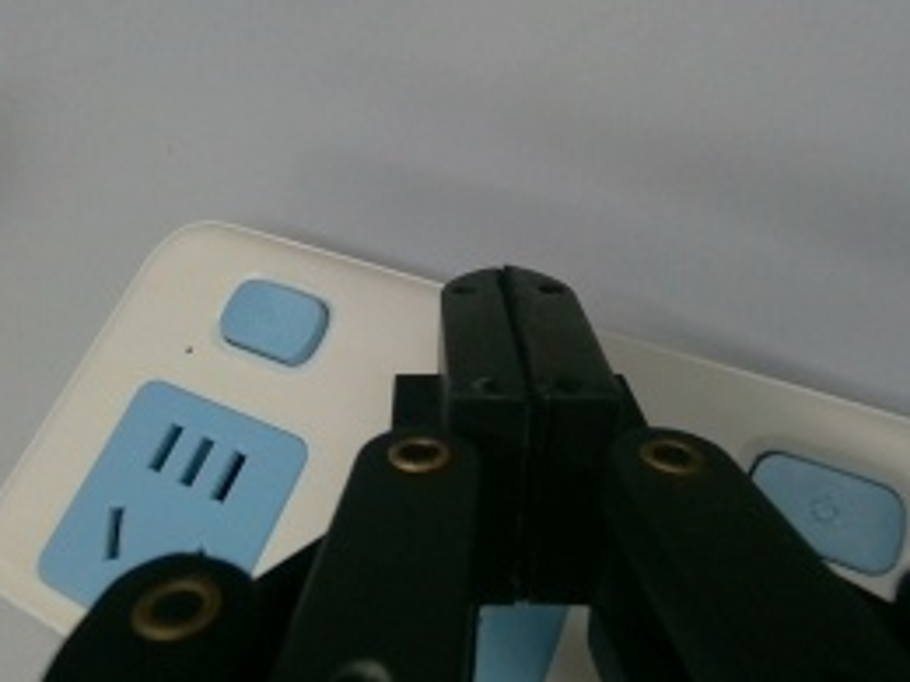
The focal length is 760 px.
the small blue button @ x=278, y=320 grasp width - 1.2 cm
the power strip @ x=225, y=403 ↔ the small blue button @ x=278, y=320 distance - 1.6 cm
